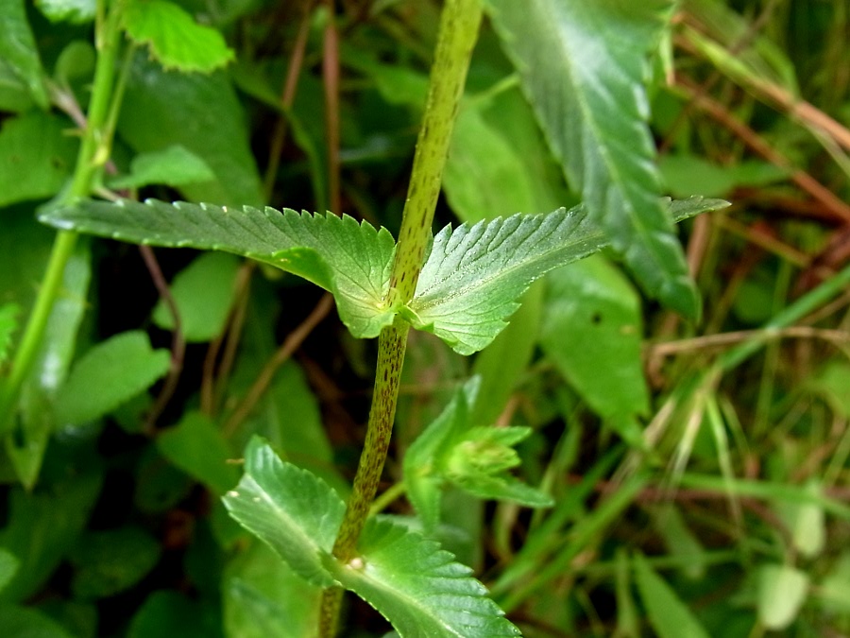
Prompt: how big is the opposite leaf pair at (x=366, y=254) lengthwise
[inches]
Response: approx. 3.6 inches

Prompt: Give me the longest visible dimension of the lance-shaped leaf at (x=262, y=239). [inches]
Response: approx. 1.7 inches

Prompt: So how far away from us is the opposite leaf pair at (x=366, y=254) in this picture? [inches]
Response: approx. 6.4 inches

